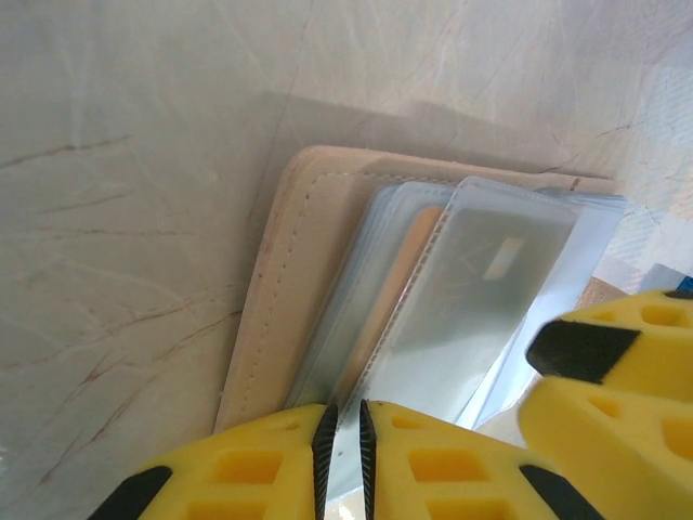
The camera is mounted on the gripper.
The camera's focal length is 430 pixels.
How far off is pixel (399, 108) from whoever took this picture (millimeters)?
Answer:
Around 73 millimeters.
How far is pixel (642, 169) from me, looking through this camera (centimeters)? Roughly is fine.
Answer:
It's about 18 centimeters away.
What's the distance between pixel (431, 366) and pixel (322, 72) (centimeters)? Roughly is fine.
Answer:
Approximately 9 centimeters.
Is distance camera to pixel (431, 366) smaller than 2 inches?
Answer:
no
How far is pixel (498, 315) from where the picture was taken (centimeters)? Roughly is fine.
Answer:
13 centimeters from the camera.
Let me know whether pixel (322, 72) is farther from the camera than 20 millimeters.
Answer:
yes
